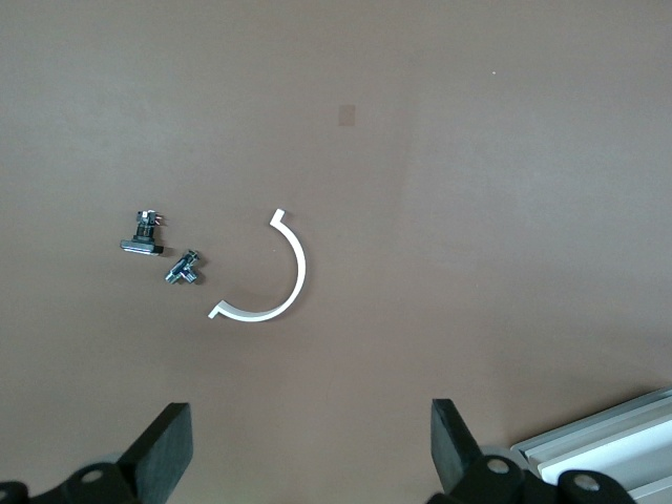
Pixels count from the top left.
Work out how far the spot at pixel (384, 82) is from the camera's viewpoint. In metres, please.
Answer: 0.571 metres.
Quick one: depth of the spot at pixel (236, 459) in metres?
Answer: 0.654 metres.
From where this photo was taken, how far away is the spot at pixel (353, 310) in metres?
Answer: 0.615 metres.
Looking at this photo, what's the depth of the spot at pixel (127, 103) in metres?
Answer: 0.589 metres.
Guess how far the spot at pixel (419, 347) is from the lens. In metres, please.
Answer: 0.618 metres.
Is the separation between the spot at pixel (428, 328) and the camera under 0.3 metres? Answer yes or no.
Answer: No.
